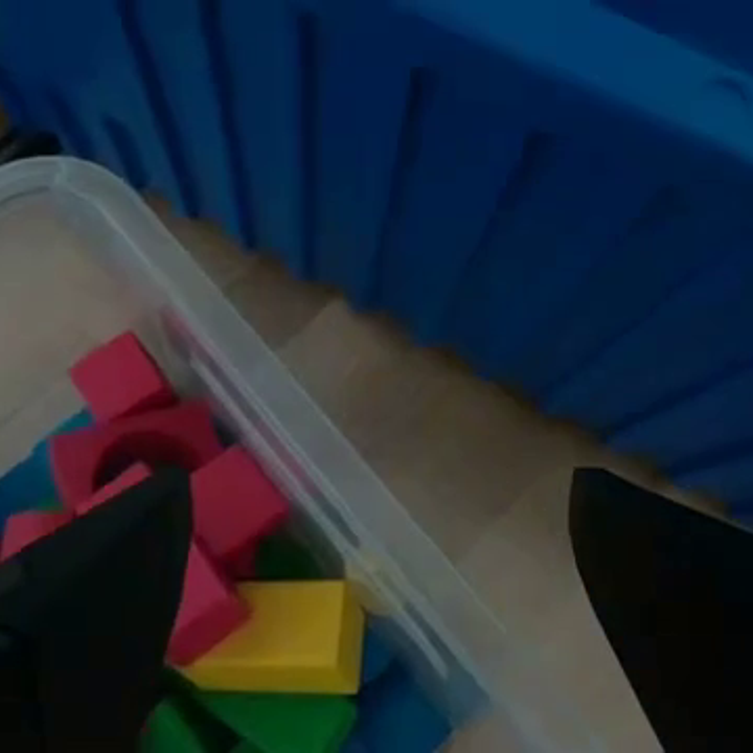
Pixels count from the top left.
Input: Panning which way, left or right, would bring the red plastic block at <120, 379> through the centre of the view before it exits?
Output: left
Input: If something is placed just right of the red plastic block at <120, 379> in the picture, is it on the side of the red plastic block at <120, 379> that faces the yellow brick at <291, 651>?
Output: yes
